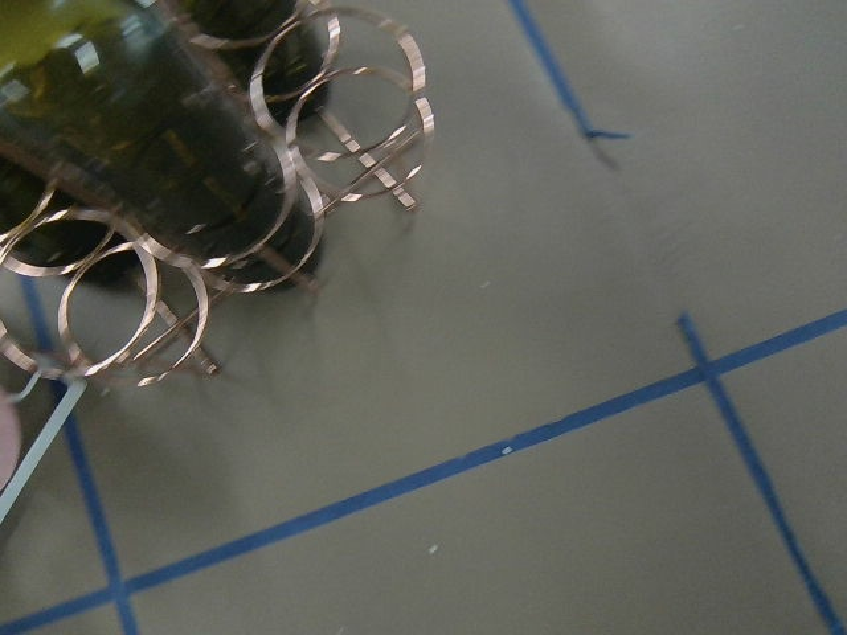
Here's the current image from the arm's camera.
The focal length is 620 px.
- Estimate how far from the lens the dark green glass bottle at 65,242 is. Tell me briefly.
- 35.9cm, roughly.
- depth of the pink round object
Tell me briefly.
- The pink round object sits about 33.5cm away.
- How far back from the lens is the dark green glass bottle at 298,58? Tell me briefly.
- That's 39.3cm.
